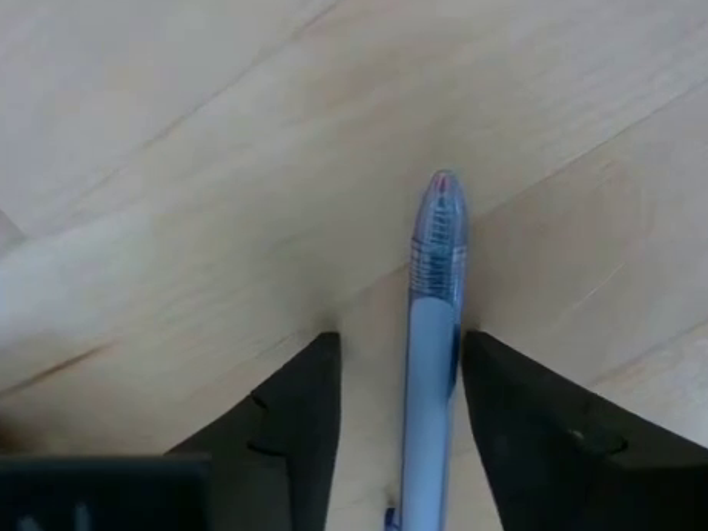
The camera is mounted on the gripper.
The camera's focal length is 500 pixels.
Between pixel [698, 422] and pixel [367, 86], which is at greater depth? It's pixel [698, 422].
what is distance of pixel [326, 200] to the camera About 3.8 inches from the camera.
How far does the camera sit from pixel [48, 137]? It's roughly 3.7 inches from the lens.
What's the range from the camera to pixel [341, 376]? Approximately 4.1 inches.
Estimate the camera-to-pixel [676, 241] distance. Approximately 3.9 inches.
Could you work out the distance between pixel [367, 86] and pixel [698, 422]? roughly 4.1 inches
